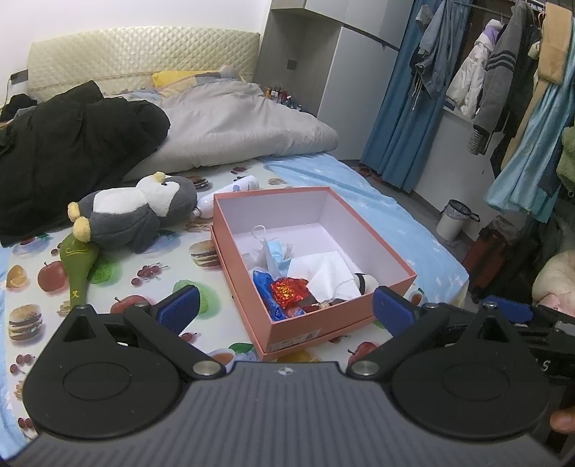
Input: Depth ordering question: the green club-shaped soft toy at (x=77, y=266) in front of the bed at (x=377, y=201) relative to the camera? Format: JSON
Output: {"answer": true}
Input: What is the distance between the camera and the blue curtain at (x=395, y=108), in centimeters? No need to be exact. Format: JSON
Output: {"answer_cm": 219}
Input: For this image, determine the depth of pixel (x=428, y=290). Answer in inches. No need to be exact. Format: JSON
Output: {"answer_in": 25}
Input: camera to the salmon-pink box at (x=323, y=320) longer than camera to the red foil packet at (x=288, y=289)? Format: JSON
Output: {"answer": false}
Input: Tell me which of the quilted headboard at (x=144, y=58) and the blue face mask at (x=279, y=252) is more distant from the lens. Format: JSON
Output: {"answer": "quilted headboard"}
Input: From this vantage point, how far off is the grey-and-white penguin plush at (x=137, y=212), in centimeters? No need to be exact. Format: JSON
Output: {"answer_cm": 52}
